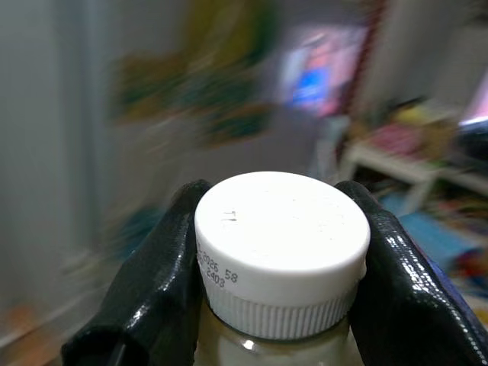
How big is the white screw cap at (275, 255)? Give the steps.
True span ~ 3.3 cm
Edges: (197, 255), (365, 255)
Span in the image = 365 - 197 = 168 px
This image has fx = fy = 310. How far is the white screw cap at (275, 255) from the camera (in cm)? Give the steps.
Depth = focal length * true span / span in the image = 310 * 3.3 / 168 = 6.1 cm
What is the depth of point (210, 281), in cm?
6.1
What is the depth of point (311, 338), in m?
0.063
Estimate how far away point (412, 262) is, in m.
0.060
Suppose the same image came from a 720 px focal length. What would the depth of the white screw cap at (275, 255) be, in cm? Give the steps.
Depth = focal length * true span / span in the image = 720 * 3.3 / 168 = 14.1 cm
